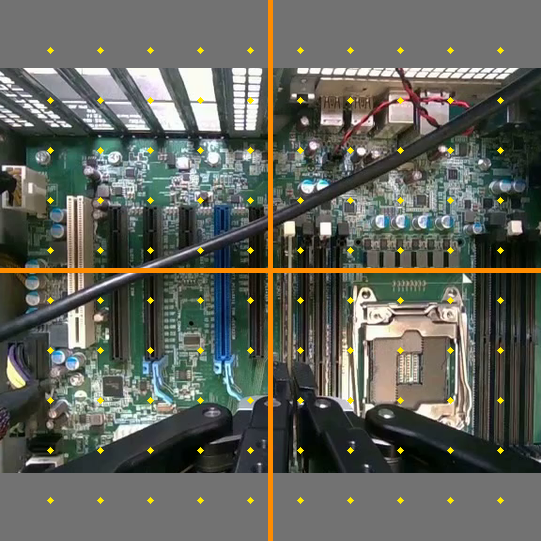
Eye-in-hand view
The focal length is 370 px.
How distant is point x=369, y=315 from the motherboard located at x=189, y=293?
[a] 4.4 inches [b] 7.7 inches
[a]
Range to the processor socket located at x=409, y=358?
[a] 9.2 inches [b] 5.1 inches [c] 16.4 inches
[a]
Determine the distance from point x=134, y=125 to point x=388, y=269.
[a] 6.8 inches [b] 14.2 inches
[a]
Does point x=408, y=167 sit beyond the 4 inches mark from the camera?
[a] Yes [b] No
[a]
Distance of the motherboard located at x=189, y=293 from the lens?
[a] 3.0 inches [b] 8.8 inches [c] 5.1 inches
[b]
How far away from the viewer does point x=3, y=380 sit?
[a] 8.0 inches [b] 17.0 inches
[a]
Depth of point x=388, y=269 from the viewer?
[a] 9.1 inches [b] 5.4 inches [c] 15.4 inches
[a]
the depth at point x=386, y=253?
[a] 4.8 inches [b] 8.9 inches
[b]
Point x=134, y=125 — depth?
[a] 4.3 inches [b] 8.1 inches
[b]
